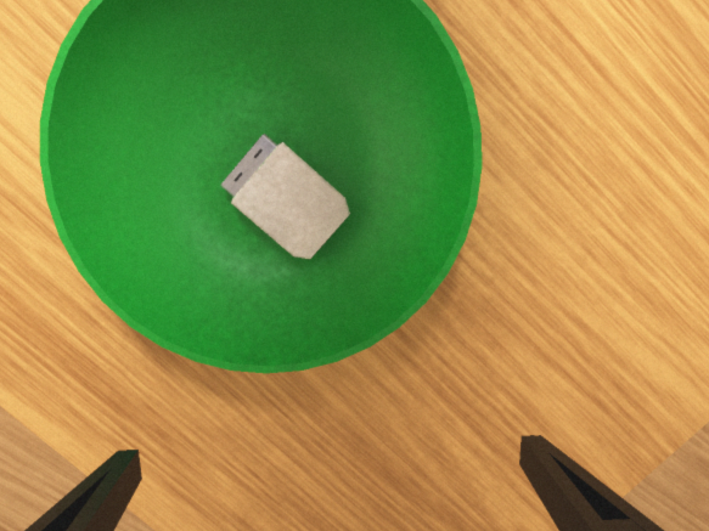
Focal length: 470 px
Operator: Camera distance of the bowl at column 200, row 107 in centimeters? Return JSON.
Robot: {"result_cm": 19.5}
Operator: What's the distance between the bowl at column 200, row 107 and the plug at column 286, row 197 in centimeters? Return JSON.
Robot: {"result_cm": 5.4}
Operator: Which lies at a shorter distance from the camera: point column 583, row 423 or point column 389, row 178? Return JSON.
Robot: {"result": "point column 389, row 178"}
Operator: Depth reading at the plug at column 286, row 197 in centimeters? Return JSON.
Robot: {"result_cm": 19.2}
